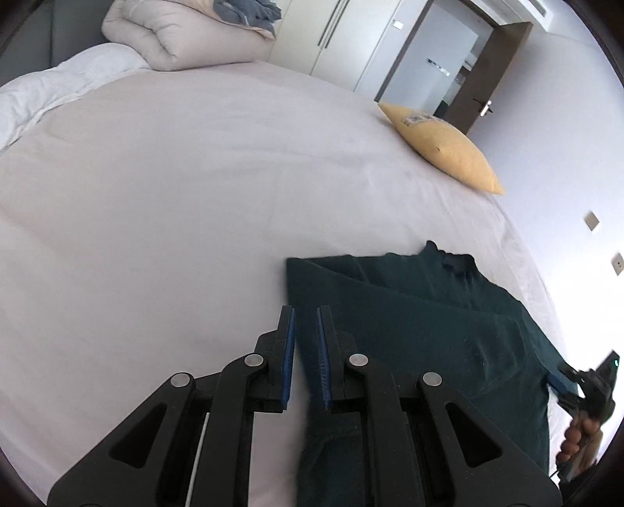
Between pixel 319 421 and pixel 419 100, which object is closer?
pixel 319 421

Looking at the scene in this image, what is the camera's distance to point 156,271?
0.18 metres

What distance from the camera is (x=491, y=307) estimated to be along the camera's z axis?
1.011 ft

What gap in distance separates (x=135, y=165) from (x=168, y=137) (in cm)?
9.3

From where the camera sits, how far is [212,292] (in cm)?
19.7

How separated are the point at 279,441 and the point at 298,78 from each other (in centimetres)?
124.9

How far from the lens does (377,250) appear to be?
0.30 m

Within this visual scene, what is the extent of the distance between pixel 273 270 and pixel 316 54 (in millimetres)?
2389

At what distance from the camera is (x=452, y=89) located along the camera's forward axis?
2.41 metres

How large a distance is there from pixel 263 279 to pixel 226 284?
3.6 centimetres

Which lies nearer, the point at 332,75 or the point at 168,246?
the point at 168,246

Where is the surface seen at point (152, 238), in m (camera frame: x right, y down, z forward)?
(-0.149, -0.013, 0.203)

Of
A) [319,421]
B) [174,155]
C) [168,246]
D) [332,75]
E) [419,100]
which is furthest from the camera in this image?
[419,100]

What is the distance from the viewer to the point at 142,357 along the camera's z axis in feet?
0.45

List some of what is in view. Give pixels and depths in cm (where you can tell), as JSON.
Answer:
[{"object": "yellow pillow", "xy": [440, 152], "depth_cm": 62.2}, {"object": "dark green sweater", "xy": [429, 332], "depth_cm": 23.0}, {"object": "rolled duvet", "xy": [175, 35]}, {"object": "doorway", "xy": [503, 58]}, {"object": "pale bed sheet", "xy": [194, 194], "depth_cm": 26.0}]

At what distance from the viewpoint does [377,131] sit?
0.71 m

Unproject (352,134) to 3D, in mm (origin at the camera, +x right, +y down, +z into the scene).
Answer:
(127, -316, 587)

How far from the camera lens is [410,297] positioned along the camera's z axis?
0.25m
